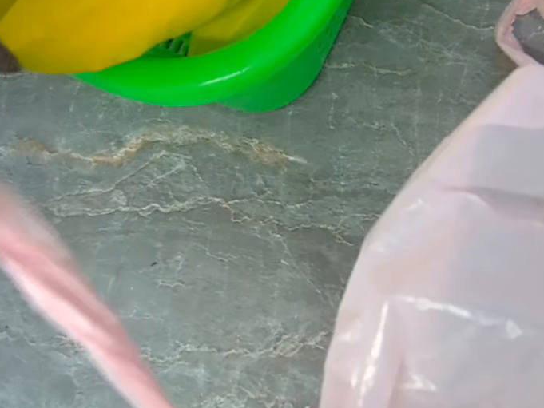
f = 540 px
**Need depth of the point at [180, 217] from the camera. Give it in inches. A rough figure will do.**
11 inches.

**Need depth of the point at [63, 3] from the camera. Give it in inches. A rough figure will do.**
7 inches.

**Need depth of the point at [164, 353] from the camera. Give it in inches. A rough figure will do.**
11 inches.

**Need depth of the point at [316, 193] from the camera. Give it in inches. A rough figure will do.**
11 inches.

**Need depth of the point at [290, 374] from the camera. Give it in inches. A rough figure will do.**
10 inches.

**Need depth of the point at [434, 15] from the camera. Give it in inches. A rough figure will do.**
11 inches.

